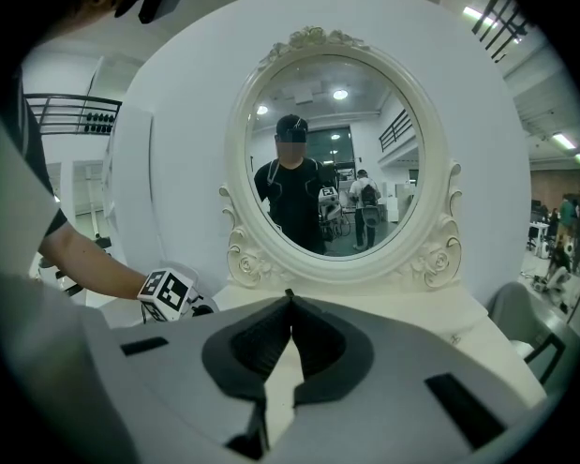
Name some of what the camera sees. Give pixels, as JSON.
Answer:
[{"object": "oval mirror", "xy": [334, 149]}]

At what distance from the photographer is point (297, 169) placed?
1.128 feet

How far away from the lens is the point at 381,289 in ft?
1.01

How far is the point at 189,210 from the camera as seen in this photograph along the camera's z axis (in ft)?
1.81

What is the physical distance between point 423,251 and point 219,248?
647mm

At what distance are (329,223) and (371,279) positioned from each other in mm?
176

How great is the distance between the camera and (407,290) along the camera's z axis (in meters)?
0.29

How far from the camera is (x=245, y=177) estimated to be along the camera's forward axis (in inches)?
13.78

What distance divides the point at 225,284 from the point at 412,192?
2.386 ft

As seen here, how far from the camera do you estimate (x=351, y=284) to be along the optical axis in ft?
1.07

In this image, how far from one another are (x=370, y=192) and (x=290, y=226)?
0.733ft

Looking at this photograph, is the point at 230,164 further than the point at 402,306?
Yes

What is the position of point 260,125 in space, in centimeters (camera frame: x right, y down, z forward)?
(-8.3, -29.3, 33.0)

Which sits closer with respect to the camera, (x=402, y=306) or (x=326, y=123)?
(x=402, y=306)

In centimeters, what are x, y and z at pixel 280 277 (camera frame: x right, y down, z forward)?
(-2.6, 12.9, 38.8)

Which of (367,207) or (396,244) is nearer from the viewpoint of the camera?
(396,244)

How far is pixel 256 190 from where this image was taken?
361mm

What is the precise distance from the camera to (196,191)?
0.51 meters
